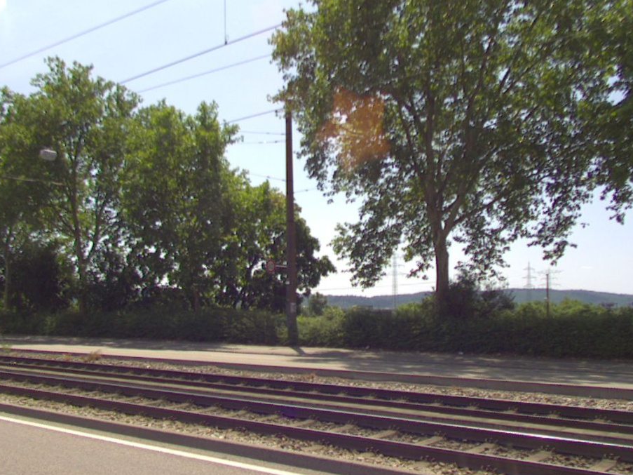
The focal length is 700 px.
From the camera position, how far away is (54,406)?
35.8 feet

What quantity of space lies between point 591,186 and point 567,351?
567 centimetres

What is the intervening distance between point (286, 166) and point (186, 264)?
7882 mm

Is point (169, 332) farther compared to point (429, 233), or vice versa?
point (169, 332)

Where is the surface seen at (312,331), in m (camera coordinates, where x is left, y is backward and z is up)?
(0.22, -31.20, -4.10)

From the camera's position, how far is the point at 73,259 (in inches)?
1903

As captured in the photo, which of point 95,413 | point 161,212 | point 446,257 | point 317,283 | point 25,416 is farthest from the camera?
point 317,283

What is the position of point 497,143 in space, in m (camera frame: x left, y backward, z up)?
(-6.47, -25.93, 3.23)

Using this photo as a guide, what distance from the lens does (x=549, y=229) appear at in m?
27.7

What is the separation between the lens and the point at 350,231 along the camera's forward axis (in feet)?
108

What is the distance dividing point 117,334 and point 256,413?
30.1 m

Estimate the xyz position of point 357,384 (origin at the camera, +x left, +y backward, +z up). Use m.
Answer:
(-0.84, -14.49, -2.98)

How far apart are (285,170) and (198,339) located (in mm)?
9424

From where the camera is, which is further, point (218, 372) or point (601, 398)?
point (218, 372)

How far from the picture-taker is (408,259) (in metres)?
33.9

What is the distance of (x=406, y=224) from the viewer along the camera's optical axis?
30.9 m

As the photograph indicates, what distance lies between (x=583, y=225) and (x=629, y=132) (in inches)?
149

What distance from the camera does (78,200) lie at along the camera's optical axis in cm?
4831

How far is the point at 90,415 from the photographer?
10065 mm

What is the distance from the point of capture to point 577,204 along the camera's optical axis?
27.2 metres

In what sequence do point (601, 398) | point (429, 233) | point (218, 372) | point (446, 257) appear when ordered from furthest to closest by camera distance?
point (429, 233), point (446, 257), point (218, 372), point (601, 398)

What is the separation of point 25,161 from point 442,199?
80.4ft

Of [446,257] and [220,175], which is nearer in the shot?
[446,257]
